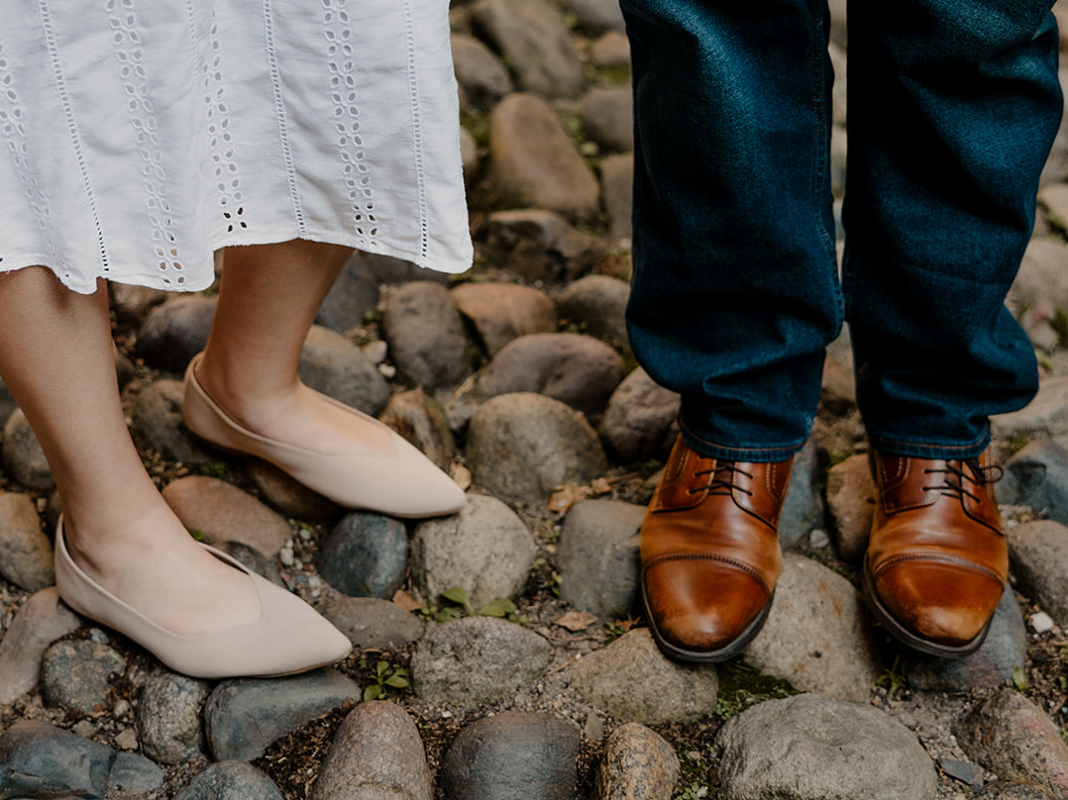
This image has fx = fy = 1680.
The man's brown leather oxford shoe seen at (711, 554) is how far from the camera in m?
About 1.27 metres from the camera.

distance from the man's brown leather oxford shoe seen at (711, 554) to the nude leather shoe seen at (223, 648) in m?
Close to 0.37 metres.

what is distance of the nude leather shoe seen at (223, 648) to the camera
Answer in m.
It's about 1.22 metres away.

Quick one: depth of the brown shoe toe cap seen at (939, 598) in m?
That's 1.23 metres.

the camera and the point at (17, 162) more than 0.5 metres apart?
Yep.

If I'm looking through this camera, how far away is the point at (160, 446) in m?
Depth: 1.46 metres.

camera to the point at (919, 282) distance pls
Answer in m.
The camera is 1.24 metres from the point at (919, 282).

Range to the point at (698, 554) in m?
It's 1.27 metres away.

